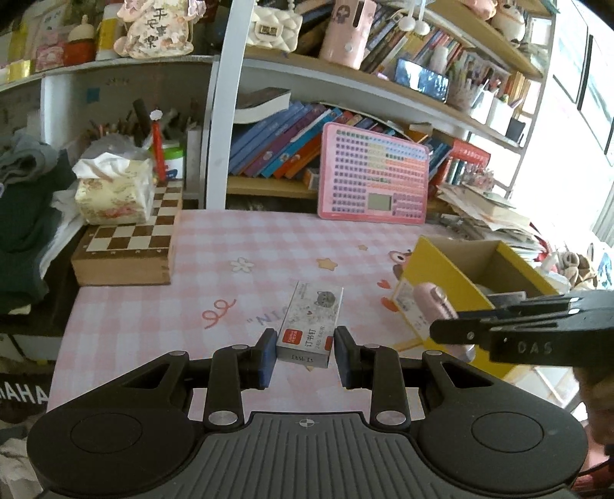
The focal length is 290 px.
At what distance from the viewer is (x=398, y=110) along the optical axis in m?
0.76

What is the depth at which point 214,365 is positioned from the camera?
84 millimetres

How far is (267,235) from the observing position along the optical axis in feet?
1.69

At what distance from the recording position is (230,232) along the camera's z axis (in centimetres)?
49.7

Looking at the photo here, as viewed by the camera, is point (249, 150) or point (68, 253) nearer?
point (68, 253)

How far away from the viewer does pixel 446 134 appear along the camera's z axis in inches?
30.87

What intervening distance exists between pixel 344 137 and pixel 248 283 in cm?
39.8

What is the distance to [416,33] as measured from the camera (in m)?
0.50

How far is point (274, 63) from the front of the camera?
0.51 m

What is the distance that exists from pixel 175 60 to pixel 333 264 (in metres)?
0.50

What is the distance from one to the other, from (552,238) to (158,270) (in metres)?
1.89

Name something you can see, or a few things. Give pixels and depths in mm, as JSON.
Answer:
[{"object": "yellow box", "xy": [434, 265], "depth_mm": 348}, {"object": "knife", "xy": [434, 303], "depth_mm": 205}, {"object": "pink keyboard toy", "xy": [374, 180], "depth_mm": 641}, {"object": "wooden chessboard box", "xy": [127, 250], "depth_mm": 321}, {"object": "tissue pack", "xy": [111, 192], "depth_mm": 318}]

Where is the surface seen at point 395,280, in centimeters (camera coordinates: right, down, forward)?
(15.3, 2.6, 48.5)

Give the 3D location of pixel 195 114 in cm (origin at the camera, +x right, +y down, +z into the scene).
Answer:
(-29.2, -39.2, 63.0)

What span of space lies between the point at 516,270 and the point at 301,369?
0.42 m

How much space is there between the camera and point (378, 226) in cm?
65.5

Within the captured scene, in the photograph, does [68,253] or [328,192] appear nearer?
[68,253]

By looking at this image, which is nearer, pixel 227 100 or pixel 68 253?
pixel 68 253
